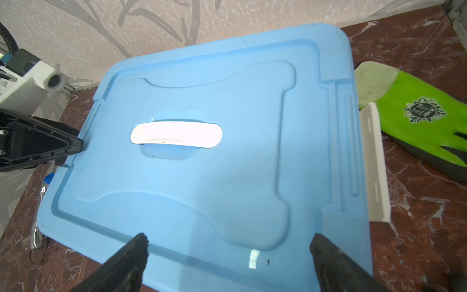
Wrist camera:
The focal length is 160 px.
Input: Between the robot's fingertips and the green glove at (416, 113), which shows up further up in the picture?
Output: The green glove at (416, 113) is further up in the picture.
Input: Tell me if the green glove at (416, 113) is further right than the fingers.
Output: Yes
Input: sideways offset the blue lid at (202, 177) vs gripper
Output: Looks like 2.1 centimetres to the left.
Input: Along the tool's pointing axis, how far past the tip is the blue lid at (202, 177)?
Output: Close to 5.8 centimetres.
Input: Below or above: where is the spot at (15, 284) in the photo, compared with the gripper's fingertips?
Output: In the photo, the spot at (15, 284) is below the gripper's fingertips.
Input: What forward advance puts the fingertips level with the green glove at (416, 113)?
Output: Estimated 18.0 centimetres.
